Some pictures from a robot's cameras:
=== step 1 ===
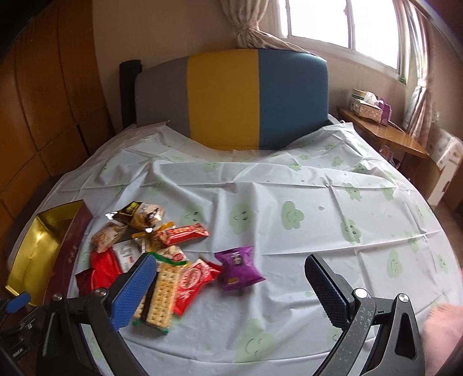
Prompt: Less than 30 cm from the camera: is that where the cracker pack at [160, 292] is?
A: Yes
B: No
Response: A: Yes

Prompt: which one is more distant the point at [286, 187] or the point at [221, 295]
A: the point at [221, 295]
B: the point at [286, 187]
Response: B: the point at [286, 187]

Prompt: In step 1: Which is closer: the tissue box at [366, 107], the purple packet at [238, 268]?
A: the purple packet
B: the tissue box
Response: A: the purple packet

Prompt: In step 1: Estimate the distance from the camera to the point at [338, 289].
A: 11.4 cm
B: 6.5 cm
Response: B: 6.5 cm

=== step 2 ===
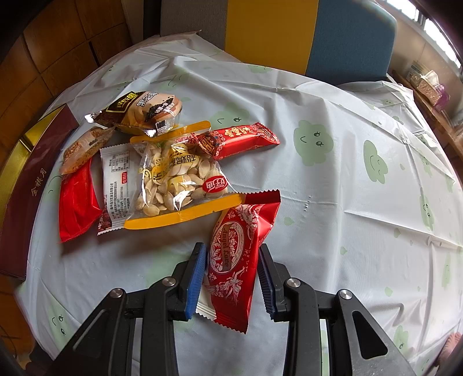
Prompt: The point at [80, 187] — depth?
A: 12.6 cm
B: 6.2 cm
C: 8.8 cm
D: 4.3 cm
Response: A: 12.6 cm

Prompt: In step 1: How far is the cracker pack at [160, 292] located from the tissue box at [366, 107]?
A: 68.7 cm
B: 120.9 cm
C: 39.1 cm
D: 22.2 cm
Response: B: 120.9 cm

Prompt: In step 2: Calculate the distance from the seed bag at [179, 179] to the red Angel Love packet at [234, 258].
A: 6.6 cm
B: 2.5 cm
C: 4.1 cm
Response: A: 6.6 cm

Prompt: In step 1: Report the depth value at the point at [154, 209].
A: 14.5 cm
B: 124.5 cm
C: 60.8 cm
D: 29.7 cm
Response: D: 29.7 cm

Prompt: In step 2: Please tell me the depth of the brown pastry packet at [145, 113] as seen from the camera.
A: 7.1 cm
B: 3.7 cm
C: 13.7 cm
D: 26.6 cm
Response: C: 13.7 cm

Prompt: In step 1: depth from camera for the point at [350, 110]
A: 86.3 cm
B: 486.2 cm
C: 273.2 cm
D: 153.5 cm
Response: A: 86.3 cm

